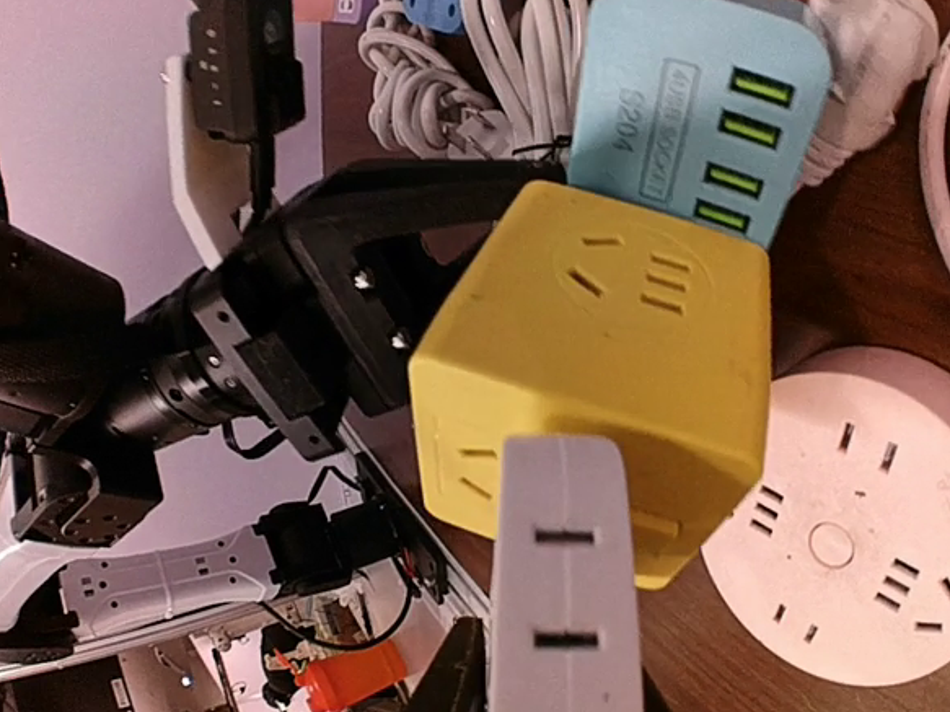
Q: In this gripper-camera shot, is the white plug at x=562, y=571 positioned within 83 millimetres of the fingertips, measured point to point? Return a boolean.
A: true
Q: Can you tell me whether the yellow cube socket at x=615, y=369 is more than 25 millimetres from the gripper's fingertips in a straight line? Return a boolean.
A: true
